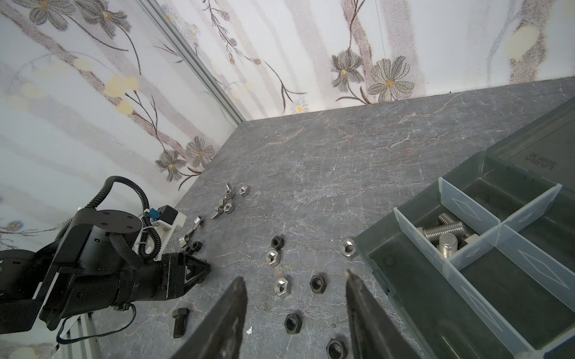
How far into the scene is point (x=364, y=111), counting from the camera? (Unit: cm)
Answer: 49.4
Tell me the distance from the viewpoint to the smoky plastic organizer box near (x=413, y=289). (Unit: cm)
Answer: 24.3
Can you tell how far point (x=169, y=270) is from the camera? (Unit: cm)
Answer: 33.2
